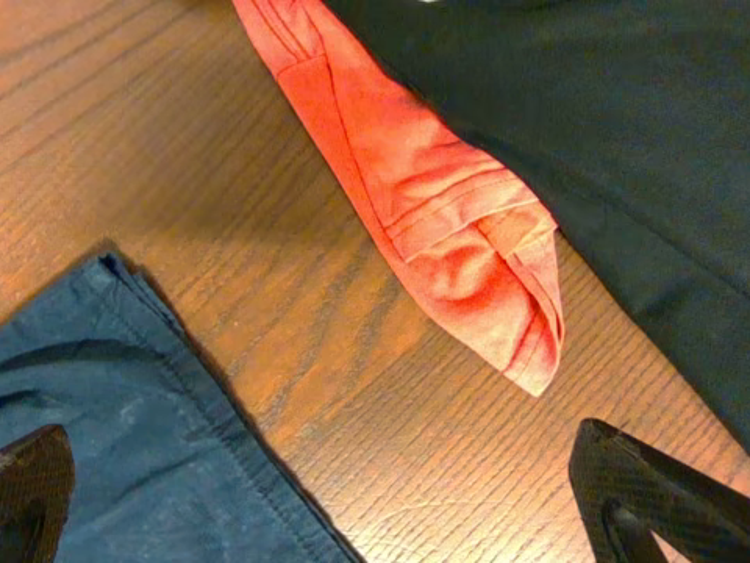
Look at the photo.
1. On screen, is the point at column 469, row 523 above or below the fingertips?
Below
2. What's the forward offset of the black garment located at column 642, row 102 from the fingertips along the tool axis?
About 169 mm
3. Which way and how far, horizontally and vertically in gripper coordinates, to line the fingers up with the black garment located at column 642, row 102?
Right 146 mm, then up 50 mm
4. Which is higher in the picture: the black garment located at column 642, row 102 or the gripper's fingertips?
The black garment located at column 642, row 102
